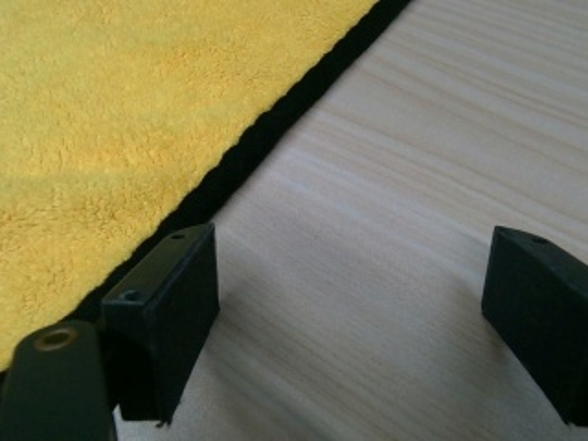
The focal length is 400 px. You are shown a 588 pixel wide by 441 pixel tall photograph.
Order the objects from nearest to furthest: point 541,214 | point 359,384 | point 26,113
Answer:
point 359,384 → point 541,214 → point 26,113

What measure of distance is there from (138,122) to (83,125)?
1.9cm

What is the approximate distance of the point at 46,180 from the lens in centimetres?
12.8

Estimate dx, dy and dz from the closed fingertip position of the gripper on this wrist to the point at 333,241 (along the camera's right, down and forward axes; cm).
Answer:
(-0.2, 0.0, 0.4)

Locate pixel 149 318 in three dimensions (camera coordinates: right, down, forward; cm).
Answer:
(-2.2, 1.5, 6.2)

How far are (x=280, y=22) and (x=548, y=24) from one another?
112 millimetres

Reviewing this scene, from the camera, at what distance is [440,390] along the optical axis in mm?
94

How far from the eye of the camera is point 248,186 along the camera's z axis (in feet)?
0.416

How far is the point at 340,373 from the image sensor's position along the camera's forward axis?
0.319ft

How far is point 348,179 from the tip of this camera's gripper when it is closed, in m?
0.024

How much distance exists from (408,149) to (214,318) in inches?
3.18

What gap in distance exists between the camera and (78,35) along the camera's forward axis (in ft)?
0.549

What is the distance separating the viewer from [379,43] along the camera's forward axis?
0.159 meters

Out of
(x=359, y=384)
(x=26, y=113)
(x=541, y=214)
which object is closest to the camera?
(x=359, y=384)

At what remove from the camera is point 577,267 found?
0.064 metres

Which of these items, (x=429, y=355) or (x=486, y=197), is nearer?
(x=429, y=355)

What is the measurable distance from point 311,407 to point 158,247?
0.051 meters

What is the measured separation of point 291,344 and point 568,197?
95mm

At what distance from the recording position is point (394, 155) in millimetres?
130

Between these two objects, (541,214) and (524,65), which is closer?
(541,214)

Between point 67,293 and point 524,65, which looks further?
point 524,65

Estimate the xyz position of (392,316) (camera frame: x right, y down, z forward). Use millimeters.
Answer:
(26, 25, 104)

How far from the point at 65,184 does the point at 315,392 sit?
0.321 ft

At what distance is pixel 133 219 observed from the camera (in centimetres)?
12.0

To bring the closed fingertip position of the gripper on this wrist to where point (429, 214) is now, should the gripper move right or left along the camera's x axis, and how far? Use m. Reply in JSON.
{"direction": "right", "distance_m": 0.027}

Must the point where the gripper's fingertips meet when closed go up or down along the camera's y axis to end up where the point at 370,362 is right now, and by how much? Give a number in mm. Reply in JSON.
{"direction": "down", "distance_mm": 29}

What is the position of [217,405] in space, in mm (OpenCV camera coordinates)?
(-18, 44, 96)
